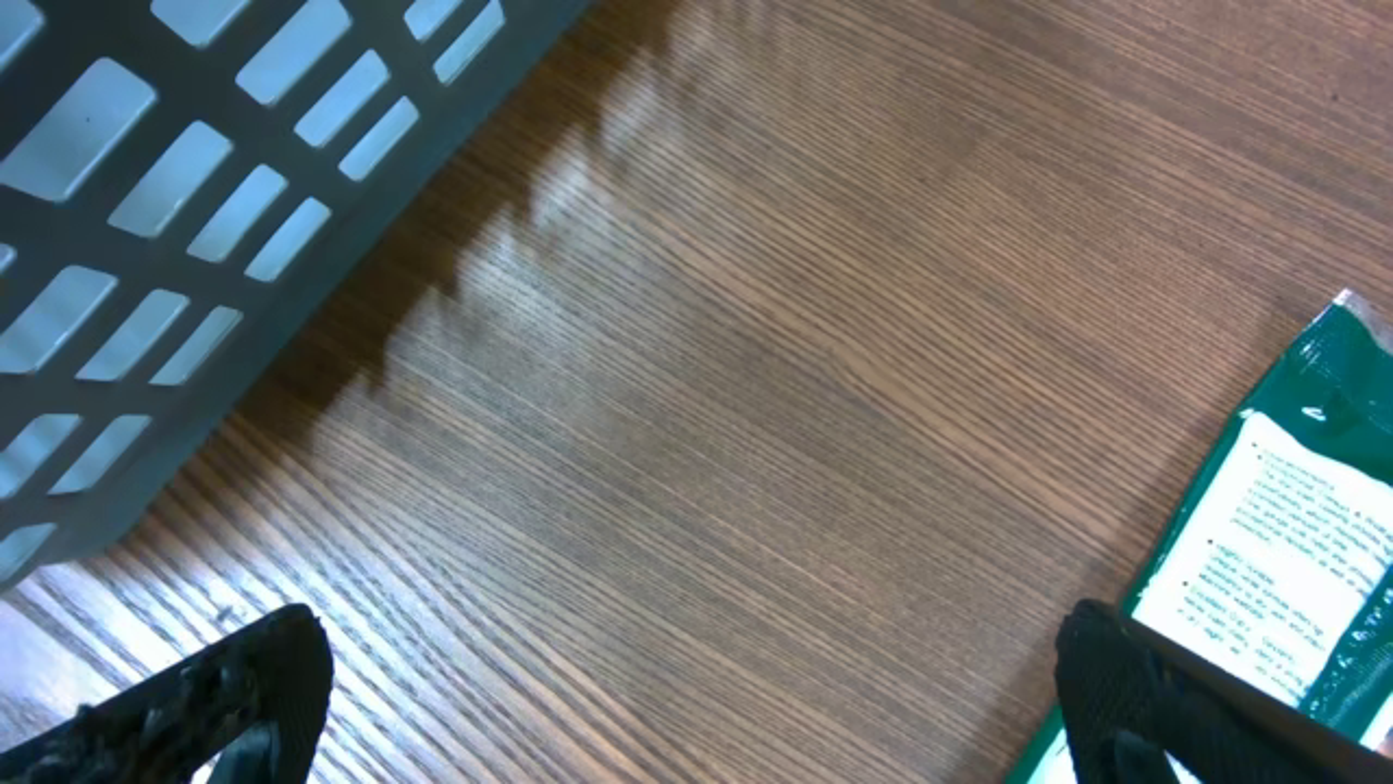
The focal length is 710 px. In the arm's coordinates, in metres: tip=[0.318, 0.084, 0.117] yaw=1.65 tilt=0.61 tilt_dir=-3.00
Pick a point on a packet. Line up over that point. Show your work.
Packet: at (1265, 580)
Where the gripper would land: (711, 564)
Offset right in the picture: about 0.162 m
Offset up in the picture: about -0.001 m
Picture right, in the arm's axes = (cos(yaw), sin(yaw)) = (cos(1.65), sin(1.65)) = (-0.079, 0.997)
Picture up, in the arm's axes = (-sin(yaw), cos(yaw)) = (-0.997, -0.079)
Move = offset right * picture right + offset up * picture up = 0.162 * (-0.079, 0.997) + (-0.001) * (-0.997, -0.079) = (-0.012, 0.162) m
New position = tip + move = (0.318, 0.084) + (-0.012, 0.162) = (0.306, 0.246) m
Distance to move = sqrt((-0.012)^2 + 0.162^2) = 0.162 m
Lined up already (within 0.02 m)? 0.162 >= 0.02, so no
